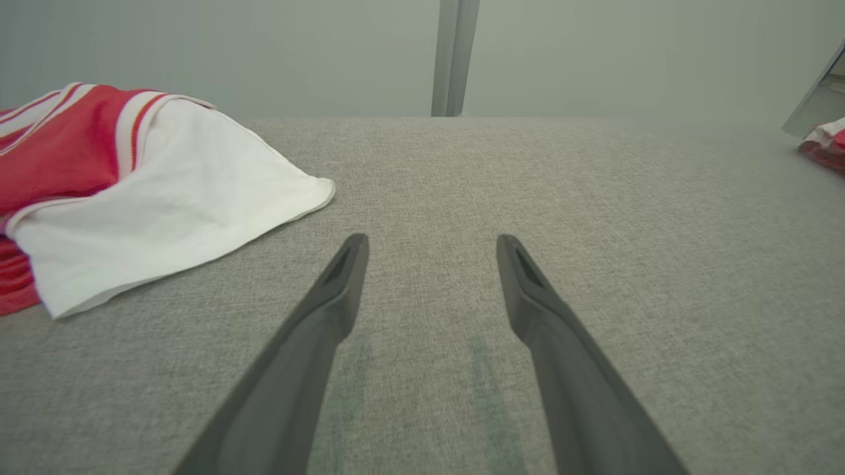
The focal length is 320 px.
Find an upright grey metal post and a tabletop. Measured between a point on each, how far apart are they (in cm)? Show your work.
Upright grey metal post: pixel (453, 59), depth ≈ 54.9 cm
Tabletop: pixel (593, 196), depth ≈ 20.9 cm
Offset in the image plane ≈ 27.5 cm
Depth offset = 54.9 − 20.9 = 34.0 cm
Total distance = √(offset in the image plane² + depth offset²) = √(27.5² + 34.0²) = 43.7 cm
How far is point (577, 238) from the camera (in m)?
0.177
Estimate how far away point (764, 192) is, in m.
0.239
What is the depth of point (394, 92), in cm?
55.5
